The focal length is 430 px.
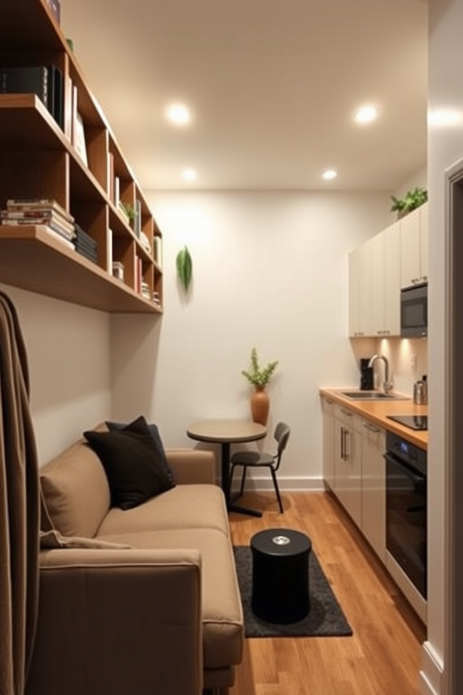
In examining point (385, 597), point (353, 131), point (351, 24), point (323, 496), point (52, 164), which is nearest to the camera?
point (52, 164)

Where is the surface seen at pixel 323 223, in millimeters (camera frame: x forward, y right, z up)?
(4234, 916, 1236)

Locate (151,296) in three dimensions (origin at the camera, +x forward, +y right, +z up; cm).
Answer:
(370, -69, 44)

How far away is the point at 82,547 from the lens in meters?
1.49

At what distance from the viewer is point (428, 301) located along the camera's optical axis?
1823 mm

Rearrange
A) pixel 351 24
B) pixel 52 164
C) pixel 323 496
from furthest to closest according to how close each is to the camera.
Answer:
1. pixel 323 496
2. pixel 351 24
3. pixel 52 164

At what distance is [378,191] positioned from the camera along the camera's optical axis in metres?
4.23

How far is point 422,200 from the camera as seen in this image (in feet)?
10.0

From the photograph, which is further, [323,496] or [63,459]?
[323,496]

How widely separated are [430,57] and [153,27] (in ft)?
4.17

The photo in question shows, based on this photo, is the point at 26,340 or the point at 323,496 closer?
the point at 26,340

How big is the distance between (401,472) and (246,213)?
113 inches

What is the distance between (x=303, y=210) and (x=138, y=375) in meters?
2.30

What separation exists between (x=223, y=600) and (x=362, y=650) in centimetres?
94

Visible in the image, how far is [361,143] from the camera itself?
3.20 m

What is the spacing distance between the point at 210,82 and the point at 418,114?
139 cm

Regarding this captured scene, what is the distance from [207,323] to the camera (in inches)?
165

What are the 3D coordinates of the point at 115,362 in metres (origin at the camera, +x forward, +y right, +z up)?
(4.20, -1.15, -0.15)

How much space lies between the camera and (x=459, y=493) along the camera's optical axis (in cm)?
162

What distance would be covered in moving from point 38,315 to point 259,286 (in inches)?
92.9

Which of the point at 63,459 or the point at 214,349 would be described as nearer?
the point at 63,459

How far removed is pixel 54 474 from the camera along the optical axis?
192 centimetres

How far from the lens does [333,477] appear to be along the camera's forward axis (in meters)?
3.82
